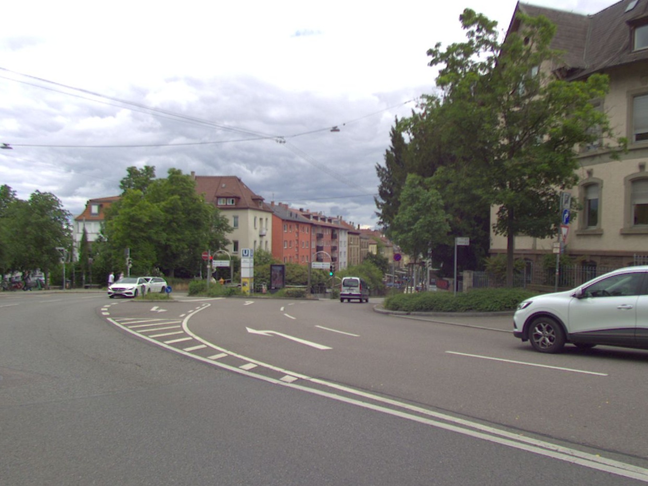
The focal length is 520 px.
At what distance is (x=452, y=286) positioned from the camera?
32541 millimetres

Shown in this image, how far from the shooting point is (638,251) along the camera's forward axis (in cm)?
2241

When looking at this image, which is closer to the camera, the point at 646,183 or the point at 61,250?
the point at 646,183

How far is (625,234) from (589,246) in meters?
1.91

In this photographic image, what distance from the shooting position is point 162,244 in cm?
5197

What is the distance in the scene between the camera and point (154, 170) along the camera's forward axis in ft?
227

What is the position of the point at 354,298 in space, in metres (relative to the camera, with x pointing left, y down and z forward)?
(-2.12, 3.76, 35.86)

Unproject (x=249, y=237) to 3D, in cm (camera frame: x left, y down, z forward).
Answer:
(1129, -86, 7812)

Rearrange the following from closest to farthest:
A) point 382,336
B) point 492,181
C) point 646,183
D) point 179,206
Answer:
point 382,336 < point 492,181 < point 646,183 < point 179,206

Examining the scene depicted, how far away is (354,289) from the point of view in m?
36.1

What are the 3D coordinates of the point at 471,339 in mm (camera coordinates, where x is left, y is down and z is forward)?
(-3719, 2365, 13034)

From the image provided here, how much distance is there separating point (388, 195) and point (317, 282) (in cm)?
1325

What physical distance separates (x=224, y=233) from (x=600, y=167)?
48.1 meters

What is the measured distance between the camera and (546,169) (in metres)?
17.7

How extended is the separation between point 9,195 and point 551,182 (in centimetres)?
7375

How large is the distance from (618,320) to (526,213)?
12330mm

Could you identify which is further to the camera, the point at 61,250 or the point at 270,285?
the point at 61,250

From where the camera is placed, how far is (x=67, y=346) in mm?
10677

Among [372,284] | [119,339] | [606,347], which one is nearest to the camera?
[606,347]

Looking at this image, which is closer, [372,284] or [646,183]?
[646,183]

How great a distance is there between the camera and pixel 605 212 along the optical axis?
2359 cm

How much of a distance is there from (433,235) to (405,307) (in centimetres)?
400

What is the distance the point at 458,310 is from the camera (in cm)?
2080
